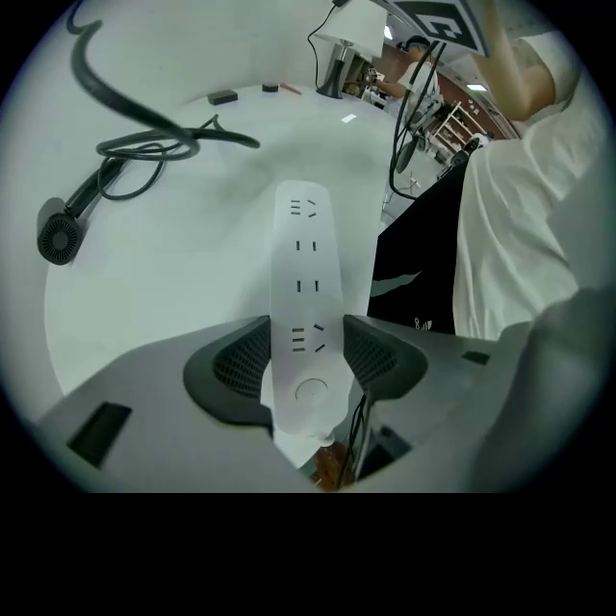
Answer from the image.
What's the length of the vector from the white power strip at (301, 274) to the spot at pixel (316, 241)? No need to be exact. 37 mm
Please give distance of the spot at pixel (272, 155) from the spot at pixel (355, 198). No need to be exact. 129 mm
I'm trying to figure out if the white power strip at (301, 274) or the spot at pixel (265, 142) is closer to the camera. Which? the white power strip at (301, 274)
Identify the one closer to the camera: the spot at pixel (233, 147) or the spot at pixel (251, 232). the spot at pixel (251, 232)
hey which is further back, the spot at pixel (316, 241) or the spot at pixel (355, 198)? the spot at pixel (355, 198)
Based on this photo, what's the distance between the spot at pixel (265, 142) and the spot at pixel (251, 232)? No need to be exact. 154 mm
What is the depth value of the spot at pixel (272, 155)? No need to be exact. 179 mm
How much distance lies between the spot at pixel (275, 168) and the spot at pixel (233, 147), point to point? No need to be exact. 80 mm
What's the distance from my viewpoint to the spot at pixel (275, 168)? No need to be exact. 171 mm
